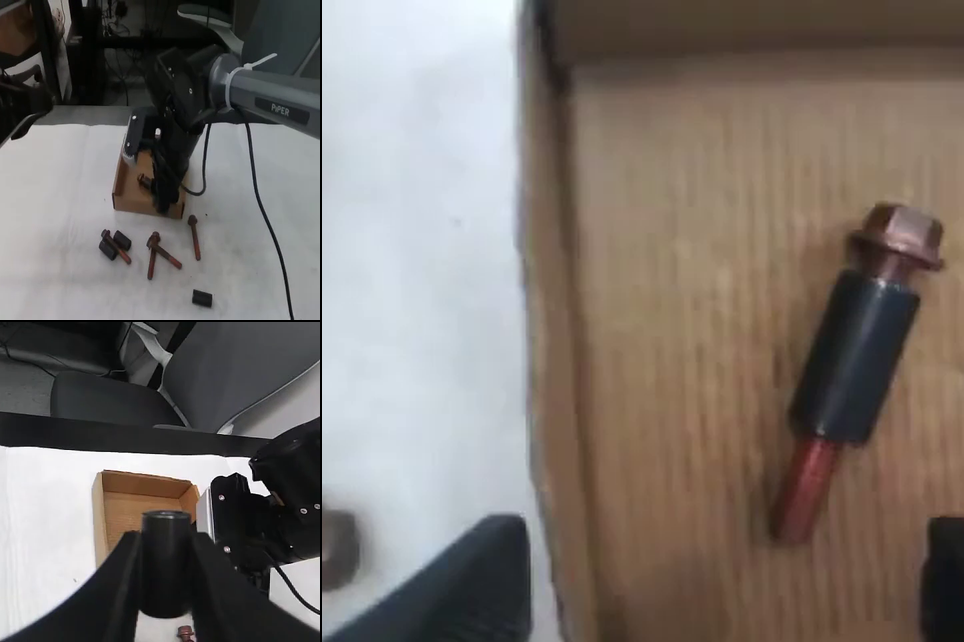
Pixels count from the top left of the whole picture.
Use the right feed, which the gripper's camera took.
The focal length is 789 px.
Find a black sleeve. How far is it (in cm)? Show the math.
Location: (857, 361)
Edges: (825, 438), (882, 280)
Size in the image = sqrt((882 - 825)**2 + (438 - 280)**2) = 168 px
Actual size ~ 3.3 cm
Distance from the camera = focal length * actual size / size in the image = 789 * 3.3 / 168 = 15.5 cm
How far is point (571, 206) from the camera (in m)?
0.160
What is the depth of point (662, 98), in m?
0.162
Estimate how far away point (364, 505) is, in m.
0.158
